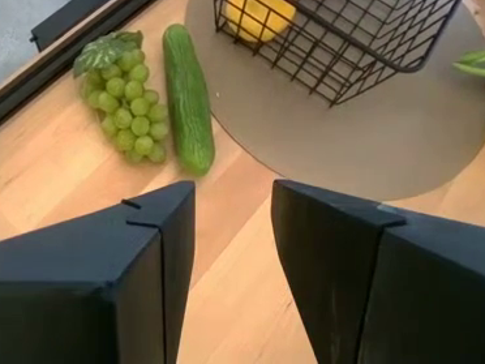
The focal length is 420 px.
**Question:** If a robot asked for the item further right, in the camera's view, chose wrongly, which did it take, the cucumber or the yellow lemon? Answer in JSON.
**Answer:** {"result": "the cucumber"}

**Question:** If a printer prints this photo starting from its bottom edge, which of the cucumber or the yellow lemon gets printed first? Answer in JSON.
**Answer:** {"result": "the cucumber"}

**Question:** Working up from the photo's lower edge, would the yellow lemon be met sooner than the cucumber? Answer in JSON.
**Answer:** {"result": "no"}

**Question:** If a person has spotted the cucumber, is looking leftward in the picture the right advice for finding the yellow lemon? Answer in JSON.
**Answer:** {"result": "no"}

